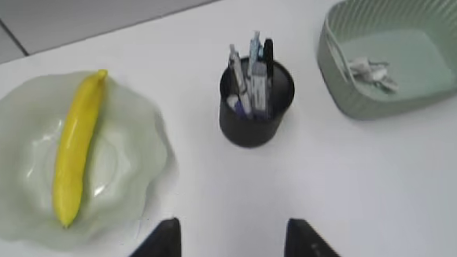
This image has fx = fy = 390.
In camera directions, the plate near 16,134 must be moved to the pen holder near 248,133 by 274mm to the right, 1mm up and 21mm back.
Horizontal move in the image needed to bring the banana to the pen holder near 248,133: right.
